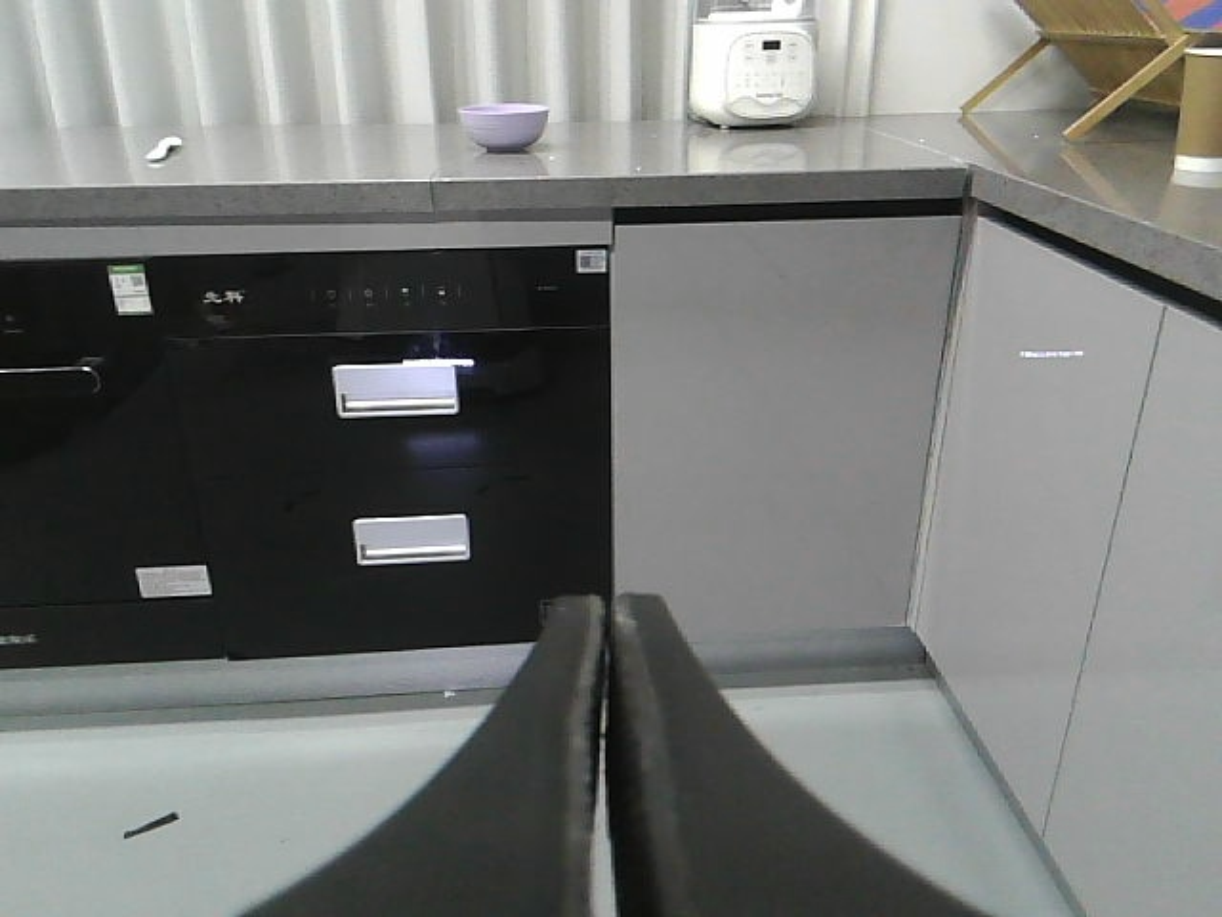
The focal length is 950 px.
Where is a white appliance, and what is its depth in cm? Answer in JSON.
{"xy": [753, 46], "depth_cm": 152.6}
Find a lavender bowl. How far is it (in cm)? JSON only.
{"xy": [506, 125], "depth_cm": 133.8}
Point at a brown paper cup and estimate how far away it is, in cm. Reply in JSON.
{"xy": [1194, 115], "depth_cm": 109.3}
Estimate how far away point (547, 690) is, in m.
0.091
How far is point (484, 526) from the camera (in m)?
1.391
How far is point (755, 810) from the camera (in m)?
0.072
